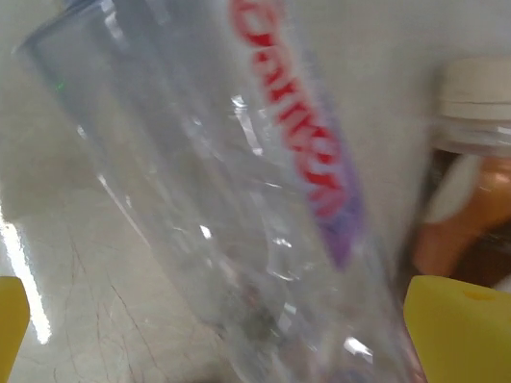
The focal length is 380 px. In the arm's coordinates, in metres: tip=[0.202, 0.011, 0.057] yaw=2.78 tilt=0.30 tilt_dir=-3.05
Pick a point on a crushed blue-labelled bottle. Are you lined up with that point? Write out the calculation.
Crushed blue-labelled bottle: pixel (181, 69)
Going straight down, the gripper lands at: (184, 222)
Offset right in the picture ≈ 0.001 m
Offset up in the picture ≈ 0.051 m
Picture right, in the arm's axes = (cos(yaw), sin(yaw)) = (cos(2.78), sin(2.78)) = (-0.935, 0.354)
Picture up, in the arm's axes = (-sin(yaw), cos(yaw)) = (-0.354, -0.935)
Move = offset right * picture right + offset up * picture up = 0.001 * (-0.935, 0.354) + 0.051 * (-0.354, -0.935) = (-0.019, -0.047) m
New position = tip + move = (0.202, 0.011) + (-0.019, -0.047) = (0.183, -0.036) m
Length of the move = sqrt((-0.019)^2 + (-0.047)^2) = 0.051 m
Lined up (within 0.02 m)? 0.051 >= 0.02, so no
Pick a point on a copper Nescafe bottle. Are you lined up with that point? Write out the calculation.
Copper Nescafe bottle: pixel (470, 231)
Going straight down, the gripper lands at: (184, 222)
Offset right in the picture ≈ 0.084 m
Offset up in the picture ≈ 0.002 m
Picture right, in the arm's axes = (cos(yaw), sin(yaw)) = (cos(2.78), sin(2.78)) = (-0.935, 0.354)
Picture up, in the arm's axes = (-sin(yaw), cos(yaw)) = (-0.354, -0.935)
Move = offset right * picture right + offset up * picture up = 0.084 * (-0.935, 0.354) + 0.002 * (-0.354, -0.935) = (-0.079, 0.028) m
New position = tip + move = (0.202, 0.011) + (-0.079, 0.028) = (0.123, 0.039) m
Length of the move = sqrt((-0.079)^2 + 0.028^2) = 0.084 m
Lined up (within 0.02 m)? 0.084 >= 0.02, so no
